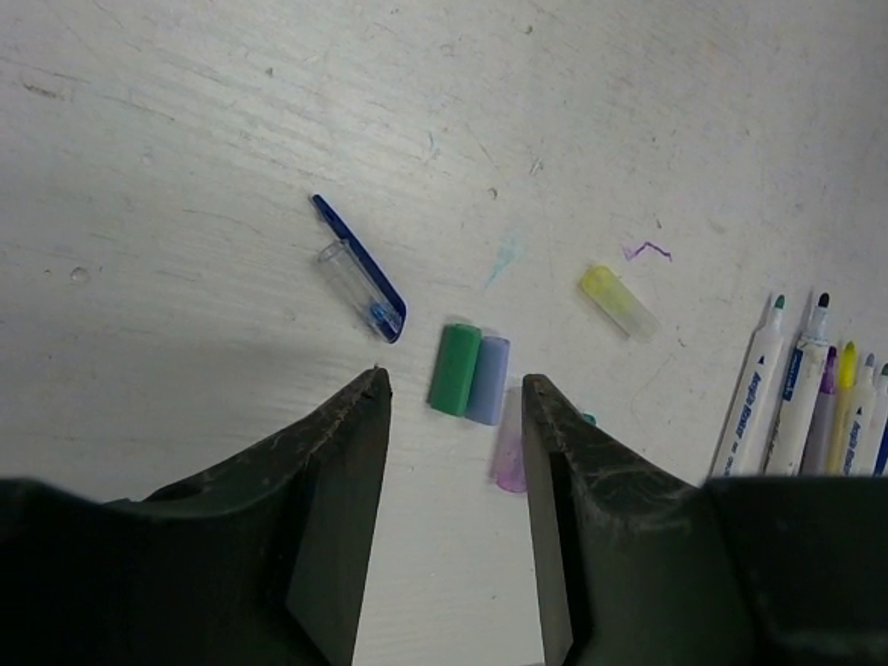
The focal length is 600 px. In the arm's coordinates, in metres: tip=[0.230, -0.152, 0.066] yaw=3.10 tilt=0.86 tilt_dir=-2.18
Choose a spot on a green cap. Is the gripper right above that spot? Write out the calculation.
Green cap: pixel (453, 368)
Spot straight below the gripper: (371, 342)
Gap right in the image ≈ 0.026 m
Gap up in the image ≈ -0.011 m
Image right, in the arm's axes = (cos(yaw), sin(yaw)) = (cos(3.10), sin(3.10)) = (-0.999, 0.042)
Image up, in the arm's axes = (-sin(yaw), cos(yaw)) = (-0.042, -0.999)
Move = gap right × image right + gap up × image up = 0.026 × (-0.999, 0.042) + (-0.011) × (-0.042, -0.999) = (-0.026, 0.012) m
New position = tip + move = (0.230, -0.152) + (-0.026, 0.012) = (0.204, -0.140) m
Length of the move = √((-0.026)² + 0.012²) = 0.029 m
Lined up (within 0.02 m)? 0.029 ≥ 0.02, so no
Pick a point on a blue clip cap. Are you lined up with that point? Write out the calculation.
Blue clip cap: pixel (358, 268)
Spot straight below the gripper: (371, 342)
Gap right in the image ≈ -0.005 m
Gap up in the image ≈ 0.025 m
Image right, in the arm's axes = (cos(yaw), sin(yaw)) = (cos(3.10), sin(3.10)) = (-0.999, 0.042)
Image up, in the arm's axes = (-sin(yaw), cos(yaw)) = (-0.042, -0.999)
Move = gap right × image right + gap up × image up = -0.005 × (-0.999, 0.042) + 0.025 × (-0.042, -0.999) = (0.004, -0.025) m
New position = tip + move = (0.230, -0.152) + (0.004, -0.025) = (0.234, -0.177) m
Length of the move = √(0.004² + (-0.025)²) = 0.025 m
Lined up (within 0.02 m)? 0.025 ≥ 0.02, so no
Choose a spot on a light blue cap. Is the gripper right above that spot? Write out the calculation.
Light blue cap: pixel (487, 382)
Spot straight below the gripper: (371, 342)
Gap right in the image ≈ 0.039 m
Gap up in the image ≈ -0.017 m
Image right, in the arm's axes = (cos(yaw), sin(yaw)) = (cos(3.10), sin(3.10)) = (-0.999, 0.042)
Image up, in the arm's axes = (-sin(yaw), cos(yaw)) = (-0.042, -0.999)
Move = gap right × image right + gap up × image up = 0.039 × (-0.999, 0.042) + (-0.017) × (-0.042, -0.999) = (-0.038, 0.019) m
New position = tip + move = (0.230, -0.152) + (-0.038, 0.019) = (0.192, -0.133) m
Length of the move = √((-0.038)² + 0.019²) = 0.042 m
Lined up (within 0.02 m)? 0.042 ≥ 0.02, so no
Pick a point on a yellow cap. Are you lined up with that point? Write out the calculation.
Yellow cap: pixel (616, 295)
Spot straight below the gripper: (371, 342)
Gap right in the image ≈ 0.097 m
Gap up in the image ≈ 0.009 m
Image right, in the arm's axes = (cos(yaw), sin(yaw)) = (cos(3.10), sin(3.10)) = (-0.999, 0.042)
Image up, in the arm's axes = (-sin(yaw), cos(yaw)) = (-0.042, -0.999)
Move = gap right × image right + gap up × image up = 0.097 × (-0.999, 0.042) + 0.009 × (-0.042, -0.999) = (-0.097, -0.005) m
New position = tip + move = (0.230, -0.152) + (-0.097, -0.005) = (0.133, -0.157) m
Length of the move = √((-0.097)² + (-0.005)²) = 0.097 m
Lined up (within 0.02 m)? 0.097 ≥ 0.02, so no
